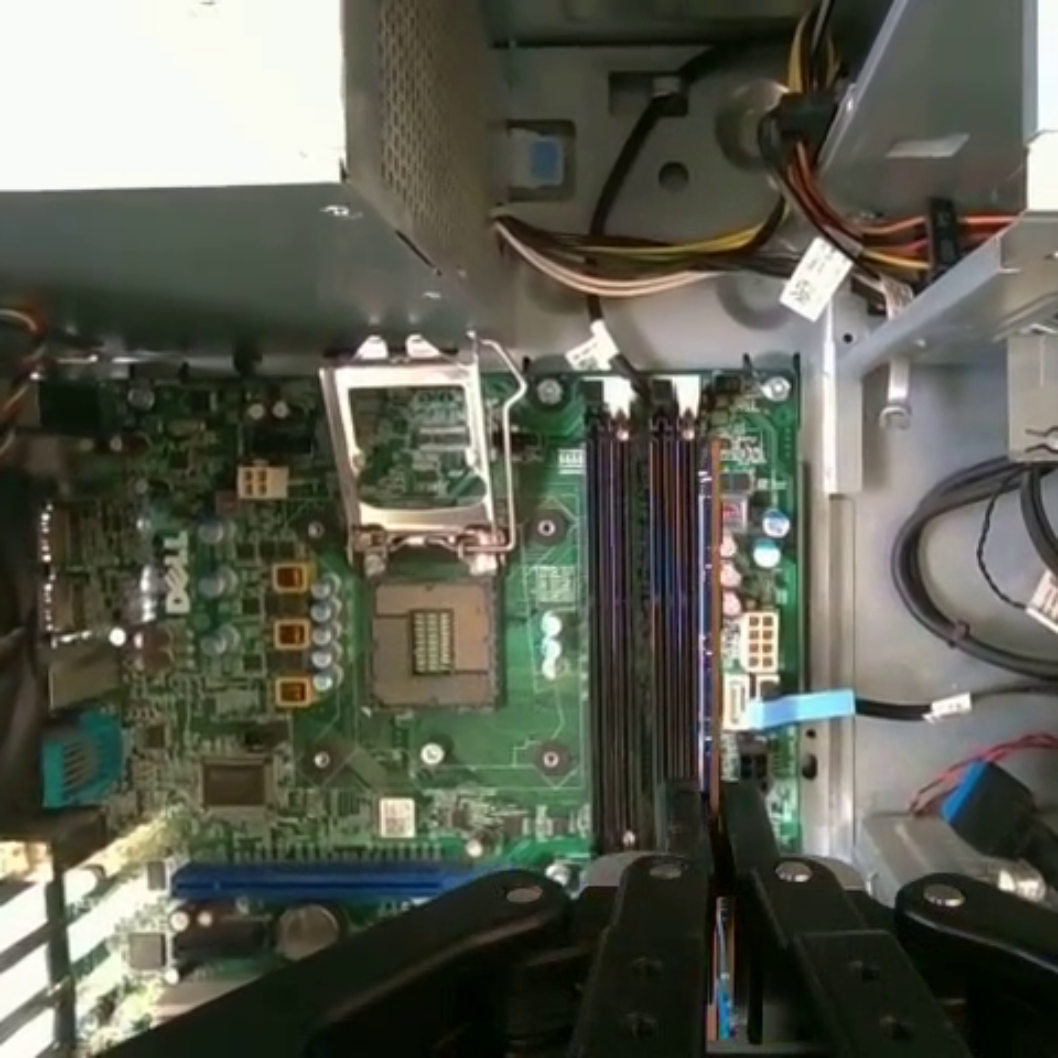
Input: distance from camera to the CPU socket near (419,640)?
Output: Approx. 28.1 cm.
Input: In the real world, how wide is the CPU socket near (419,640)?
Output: Approx. 4.0 cm.
